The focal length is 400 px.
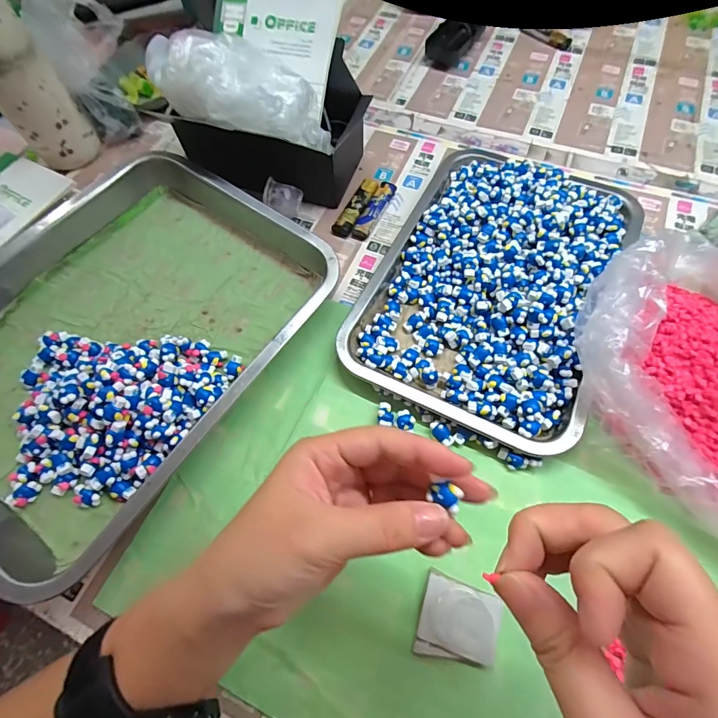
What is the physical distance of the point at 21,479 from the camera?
0.313 metres

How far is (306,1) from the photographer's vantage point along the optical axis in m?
0.406

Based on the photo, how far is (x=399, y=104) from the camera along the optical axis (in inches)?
20.72

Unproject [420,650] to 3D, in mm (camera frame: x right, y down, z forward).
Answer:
(40, 190, 259)

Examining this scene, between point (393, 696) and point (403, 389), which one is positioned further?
point (403, 389)

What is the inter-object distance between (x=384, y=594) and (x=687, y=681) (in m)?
0.196

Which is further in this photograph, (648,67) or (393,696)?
(648,67)

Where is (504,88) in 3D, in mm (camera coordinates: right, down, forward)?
(195, -362, 532)

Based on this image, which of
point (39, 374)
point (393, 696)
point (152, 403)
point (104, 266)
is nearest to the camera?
point (393, 696)

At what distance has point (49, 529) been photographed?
311mm

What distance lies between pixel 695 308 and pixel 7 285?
627 mm

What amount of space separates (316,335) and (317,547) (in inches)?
9.16

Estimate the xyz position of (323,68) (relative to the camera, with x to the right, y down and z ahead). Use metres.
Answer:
(-0.037, -0.303, 0.414)

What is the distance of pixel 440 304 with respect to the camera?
0.361 meters

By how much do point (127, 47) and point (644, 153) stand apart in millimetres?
685

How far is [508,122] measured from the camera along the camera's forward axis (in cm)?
49.9

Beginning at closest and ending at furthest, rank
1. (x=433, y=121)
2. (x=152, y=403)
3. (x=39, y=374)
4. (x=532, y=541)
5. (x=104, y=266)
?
(x=532, y=541), (x=152, y=403), (x=39, y=374), (x=104, y=266), (x=433, y=121)

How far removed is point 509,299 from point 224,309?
267 mm

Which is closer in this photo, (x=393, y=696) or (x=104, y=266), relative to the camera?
(x=393, y=696)

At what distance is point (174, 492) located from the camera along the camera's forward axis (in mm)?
320

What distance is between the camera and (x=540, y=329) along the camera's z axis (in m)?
0.332

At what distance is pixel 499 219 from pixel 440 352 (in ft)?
0.478

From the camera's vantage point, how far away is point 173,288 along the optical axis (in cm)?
40.5
